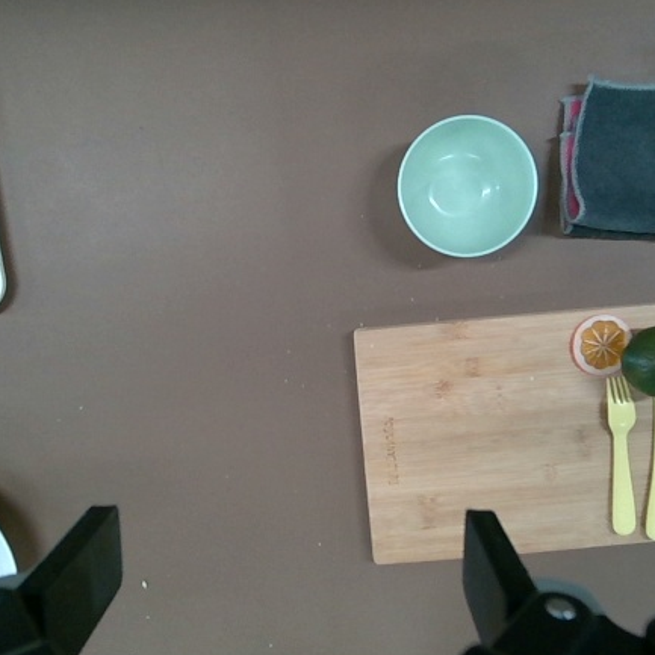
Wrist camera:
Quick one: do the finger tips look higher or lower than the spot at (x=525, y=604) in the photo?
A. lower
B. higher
B. higher
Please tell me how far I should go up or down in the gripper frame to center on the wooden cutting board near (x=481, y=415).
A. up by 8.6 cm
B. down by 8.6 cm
B. down by 8.6 cm
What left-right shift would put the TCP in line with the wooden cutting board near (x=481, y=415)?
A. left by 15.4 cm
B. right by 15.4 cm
B. right by 15.4 cm
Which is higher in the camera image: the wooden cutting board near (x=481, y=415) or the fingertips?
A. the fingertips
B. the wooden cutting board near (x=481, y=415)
B. the wooden cutting board near (x=481, y=415)
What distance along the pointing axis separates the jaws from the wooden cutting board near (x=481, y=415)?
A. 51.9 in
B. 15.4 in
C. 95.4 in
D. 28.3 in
B. 15.4 in
